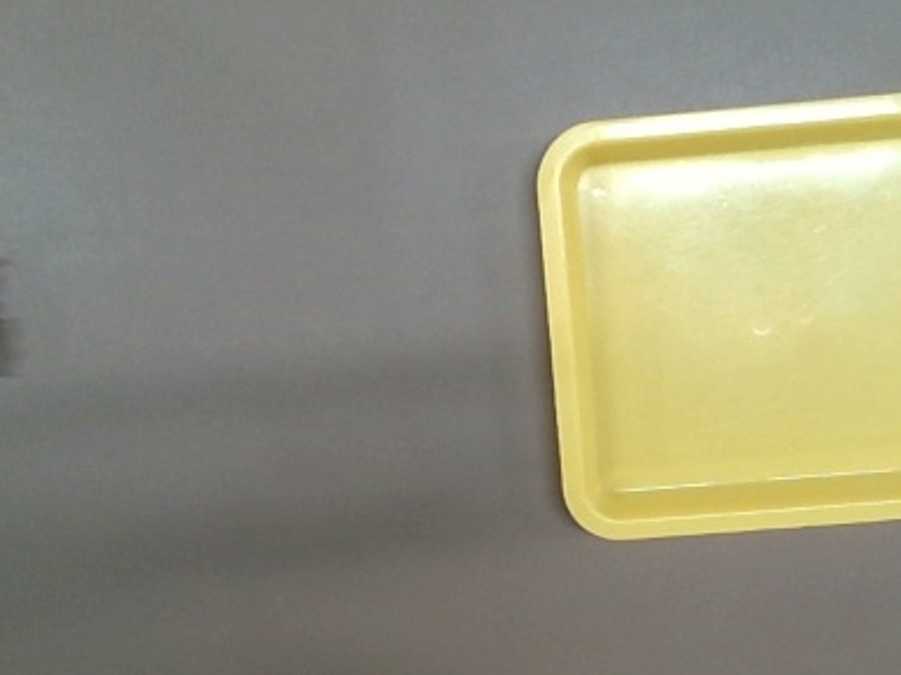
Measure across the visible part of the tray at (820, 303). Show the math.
True size ≈ 26.4 cm
Edge pixels: (812, 103), (845, 523)
Size in pixels = sqrt((845 - 812)^2 + (523 - 103)^2) = 421 px
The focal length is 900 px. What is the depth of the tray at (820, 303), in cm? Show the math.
Distance = focal length * true size / size in pixels = 900 * 26.4 / 421 = 56.4 cm
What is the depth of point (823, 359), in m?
0.587
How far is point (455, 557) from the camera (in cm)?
62.6
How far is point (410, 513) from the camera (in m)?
0.620
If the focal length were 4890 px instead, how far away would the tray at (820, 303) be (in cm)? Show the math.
Distance = focal length * true size / size in pixels = 4890 * 26.4 / 421 = 306.6 cm
